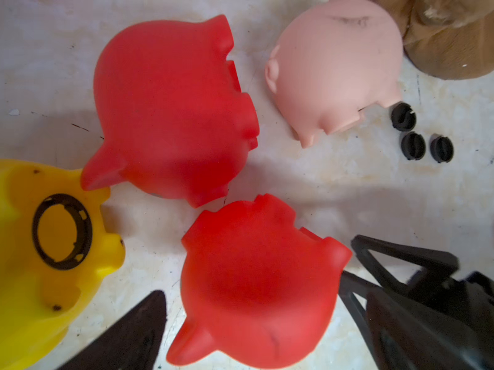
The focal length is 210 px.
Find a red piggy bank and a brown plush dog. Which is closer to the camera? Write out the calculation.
Red piggy bank: at (178, 116), depth ≈ 11.5 cm
Brown plush dog: at (464, 37), depth ≈ 22.0 cm
Compare the depths: 11.5 < 22.0
Answer: red piggy bank
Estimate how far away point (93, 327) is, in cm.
17.9
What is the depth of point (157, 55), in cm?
11.7
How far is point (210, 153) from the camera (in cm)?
12.6
